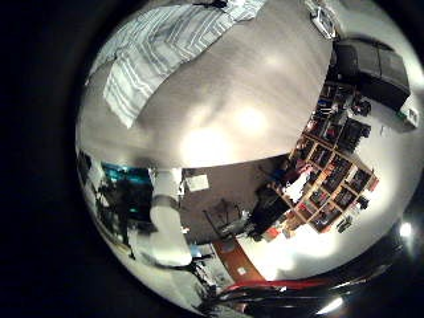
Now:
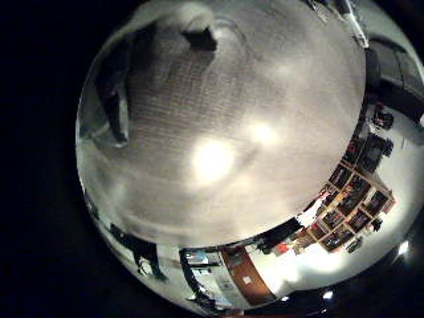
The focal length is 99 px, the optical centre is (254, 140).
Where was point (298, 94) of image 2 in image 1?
[278, 50]
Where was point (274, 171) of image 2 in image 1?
[270, 78]
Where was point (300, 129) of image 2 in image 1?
[279, 63]
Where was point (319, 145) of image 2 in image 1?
[291, 78]
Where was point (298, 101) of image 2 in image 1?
[278, 52]
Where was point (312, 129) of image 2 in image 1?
[285, 66]
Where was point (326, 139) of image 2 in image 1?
[295, 78]
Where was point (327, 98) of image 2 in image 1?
[292, 56]
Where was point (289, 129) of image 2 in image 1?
[275, 61]
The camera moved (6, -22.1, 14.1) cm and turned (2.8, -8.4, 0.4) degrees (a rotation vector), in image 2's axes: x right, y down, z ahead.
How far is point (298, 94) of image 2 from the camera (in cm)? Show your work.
Match in image 1: (278, 50)
Lens distortion: too large to triangulate
Depth ~ 10.0 cm
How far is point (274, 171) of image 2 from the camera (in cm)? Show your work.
Match in image 1: (270, 78)
Lens distortion: too large to triangulate
Depth ~ 13.5 cm
